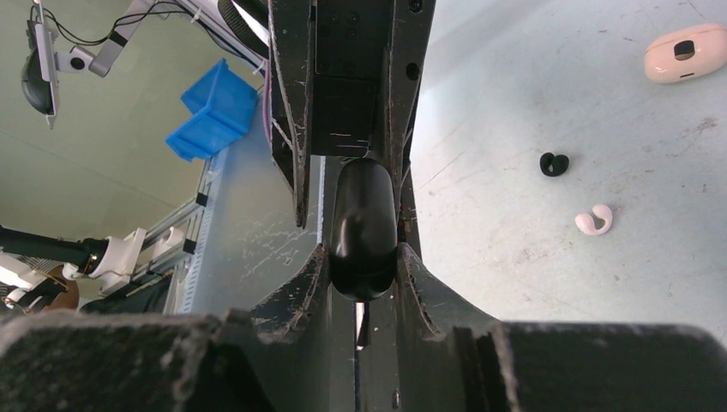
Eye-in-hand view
<question>Which has more distance from the camera: the glossy black pebble-shaped charging case located at column 363, row 225 or the beige-pink case located at column 687, row 53? Answer in JSON.</question>
<answer>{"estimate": "beige-pink case"}</answer>
<question>How far is the pale pink-white earbud located at column 596, row 220 from me, looking through this camera, in centimeters? No need to be exact. Answer in JSON.</question>
<answer>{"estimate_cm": 30}</answer>
<question>Please tell me the depth of the black earbud located at column 555, row 164 as seen from the camera. Give it in centimeters. No need to be exact. Answer in JSON.</question>
<answer>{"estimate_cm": 34}</answer>
<question>depth of the surface at column 653, row 116
Give it in centimeters. No need to be exact. Answer in JSON.</question>
<answer>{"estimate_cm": 31}</answer>
<question>Now find how far the black earbud located at column 555, row 164 is from the glossy black pebble-shaped charging case located at column 363, row 225. Give it in centimeters. No need to be exact. Answer in JSON.</question>
<answer>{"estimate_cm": 28}</answer>
<question>Depth estimate for the surface at column 461, row 80, please. Give it in centimeters. No need to be exact. Answer in JSON.</question>
<answer>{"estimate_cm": 48}</answer>
